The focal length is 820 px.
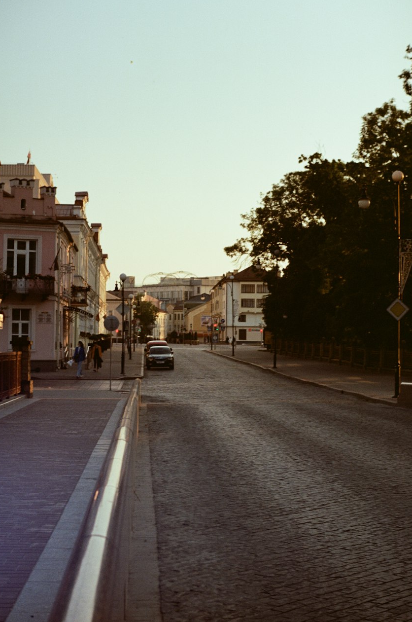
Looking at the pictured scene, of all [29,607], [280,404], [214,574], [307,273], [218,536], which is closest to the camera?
[29,607]

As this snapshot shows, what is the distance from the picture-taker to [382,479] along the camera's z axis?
10171 millimetres

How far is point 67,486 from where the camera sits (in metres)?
8.82

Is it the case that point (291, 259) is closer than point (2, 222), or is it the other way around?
point (2, 222)

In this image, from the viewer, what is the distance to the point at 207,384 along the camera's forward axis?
34.1 meters

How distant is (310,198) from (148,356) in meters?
17.3

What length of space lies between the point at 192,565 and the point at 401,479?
478cm

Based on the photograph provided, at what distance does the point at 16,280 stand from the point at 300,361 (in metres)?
23.2

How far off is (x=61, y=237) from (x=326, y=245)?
15030 mm

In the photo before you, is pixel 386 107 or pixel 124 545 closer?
pixel 124 545

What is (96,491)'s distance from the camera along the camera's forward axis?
3.85 m

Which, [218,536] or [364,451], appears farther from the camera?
[364,451]

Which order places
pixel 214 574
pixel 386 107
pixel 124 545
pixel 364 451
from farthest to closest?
pixel 386 107
pixel 364 451
pixel 214 574
pixel 124 545

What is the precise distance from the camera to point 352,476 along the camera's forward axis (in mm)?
10392

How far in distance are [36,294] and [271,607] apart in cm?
3890

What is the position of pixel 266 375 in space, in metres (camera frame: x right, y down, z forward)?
(3.09, 3.28, 41.65)

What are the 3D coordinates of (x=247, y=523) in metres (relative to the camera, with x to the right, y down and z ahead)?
(0.39, 1.97, 7.61)

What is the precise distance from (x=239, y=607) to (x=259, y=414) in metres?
14.8

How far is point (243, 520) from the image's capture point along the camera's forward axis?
772 cm

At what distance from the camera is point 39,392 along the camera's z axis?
26826 millimetres

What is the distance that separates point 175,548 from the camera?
6645 mm

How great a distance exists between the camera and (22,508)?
765 centimetres

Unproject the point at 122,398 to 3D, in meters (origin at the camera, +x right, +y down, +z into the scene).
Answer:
(-2.48, 2.60, 24.42)
